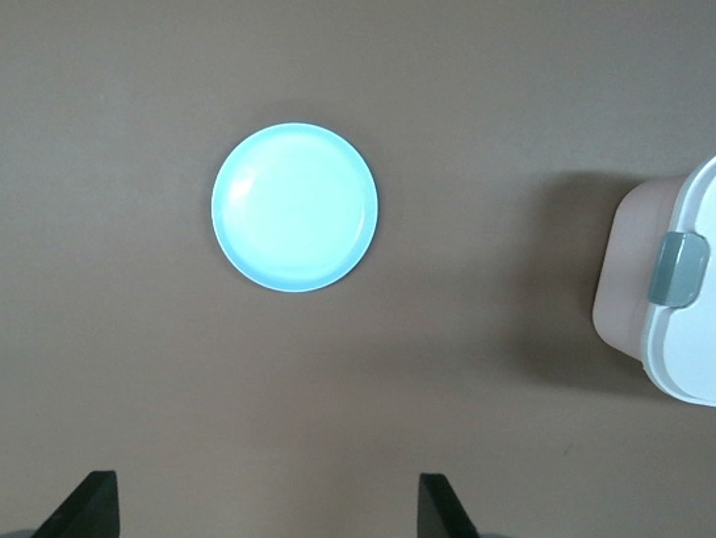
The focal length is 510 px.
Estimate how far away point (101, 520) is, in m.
0.140
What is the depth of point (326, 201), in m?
0.581
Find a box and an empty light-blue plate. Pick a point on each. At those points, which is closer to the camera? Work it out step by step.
Box: at (679, 317), depth ≈ 45.1 cm
Empty light-blue plate: at (294, 207), depth ≈ 58.3 cm
Compare the depths: 45.1 < 58.3
Closer: box
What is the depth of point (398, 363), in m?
0.619
